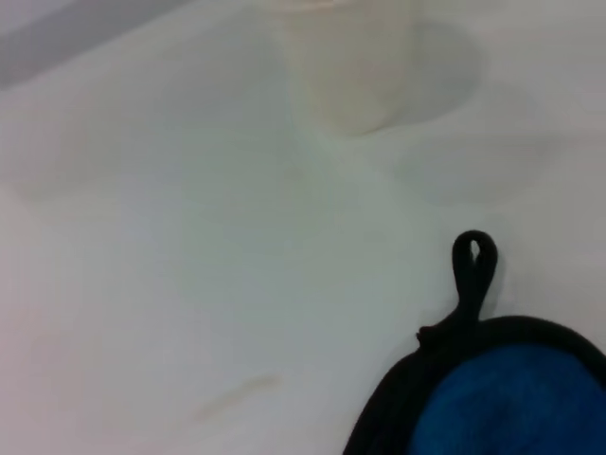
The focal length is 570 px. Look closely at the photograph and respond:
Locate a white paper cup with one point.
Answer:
(347, 65)

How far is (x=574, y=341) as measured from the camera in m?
0.185

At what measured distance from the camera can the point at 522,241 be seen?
0.216 metres

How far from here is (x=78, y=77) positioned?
0.317 meters

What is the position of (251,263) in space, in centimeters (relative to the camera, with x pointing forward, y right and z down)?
(23.5, -2.4, 1.4)

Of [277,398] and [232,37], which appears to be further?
[232,37]

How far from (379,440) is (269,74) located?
7.31 inches

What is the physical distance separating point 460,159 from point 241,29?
145 mm

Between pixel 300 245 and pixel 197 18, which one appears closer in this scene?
pixel 300 245

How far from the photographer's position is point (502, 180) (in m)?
0.231

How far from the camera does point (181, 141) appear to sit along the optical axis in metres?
0.278

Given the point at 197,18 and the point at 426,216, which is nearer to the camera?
the point at 426,216

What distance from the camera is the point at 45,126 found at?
302 millimetres

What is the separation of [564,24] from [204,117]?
6.89 inches

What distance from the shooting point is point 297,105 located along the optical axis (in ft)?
0.898

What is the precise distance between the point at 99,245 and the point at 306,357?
11.0cm

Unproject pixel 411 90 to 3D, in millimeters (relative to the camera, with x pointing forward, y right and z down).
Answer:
(265, 47, -64)

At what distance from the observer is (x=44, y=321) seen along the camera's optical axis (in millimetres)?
241
